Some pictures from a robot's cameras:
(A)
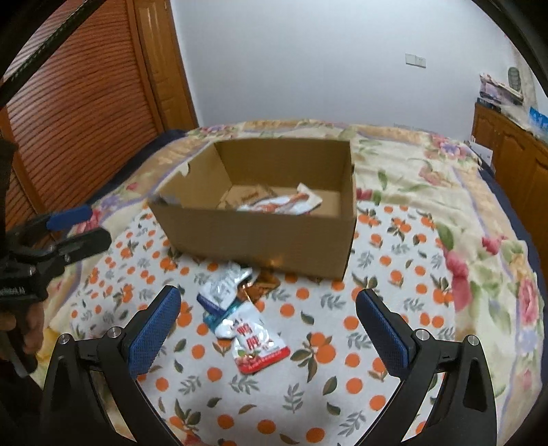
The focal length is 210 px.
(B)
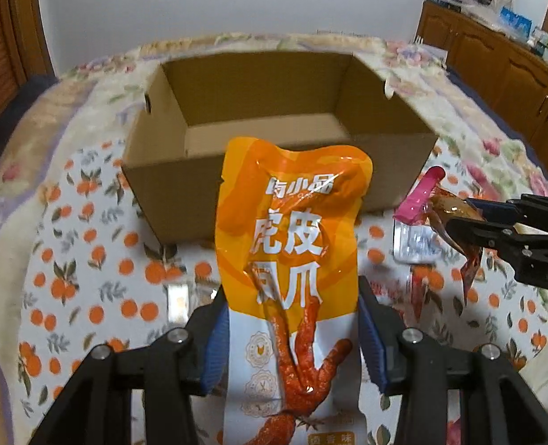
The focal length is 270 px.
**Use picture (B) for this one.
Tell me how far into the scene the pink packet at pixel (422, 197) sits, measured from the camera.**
0.197 meters

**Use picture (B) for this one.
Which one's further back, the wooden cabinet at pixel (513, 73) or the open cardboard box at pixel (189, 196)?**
the wooden cabinet

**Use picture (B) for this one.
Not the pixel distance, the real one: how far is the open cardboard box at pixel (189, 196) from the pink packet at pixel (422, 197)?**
0.200 meters

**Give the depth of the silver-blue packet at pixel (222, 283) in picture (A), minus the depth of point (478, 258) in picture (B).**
0.133 meters

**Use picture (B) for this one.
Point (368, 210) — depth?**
0.328 meters

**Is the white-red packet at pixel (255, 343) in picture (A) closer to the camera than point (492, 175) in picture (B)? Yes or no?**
yes

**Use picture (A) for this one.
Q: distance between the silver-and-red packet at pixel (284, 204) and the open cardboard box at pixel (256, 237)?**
0.163 meters

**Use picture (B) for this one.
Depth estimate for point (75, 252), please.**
0.281 meters

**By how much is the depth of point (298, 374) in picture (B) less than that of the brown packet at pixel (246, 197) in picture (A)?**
0.351 meters

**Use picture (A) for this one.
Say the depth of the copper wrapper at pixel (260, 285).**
0.298 meters

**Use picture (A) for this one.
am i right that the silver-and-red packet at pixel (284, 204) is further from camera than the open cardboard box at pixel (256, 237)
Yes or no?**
yes

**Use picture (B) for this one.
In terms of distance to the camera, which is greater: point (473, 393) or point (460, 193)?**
point (460, 193)

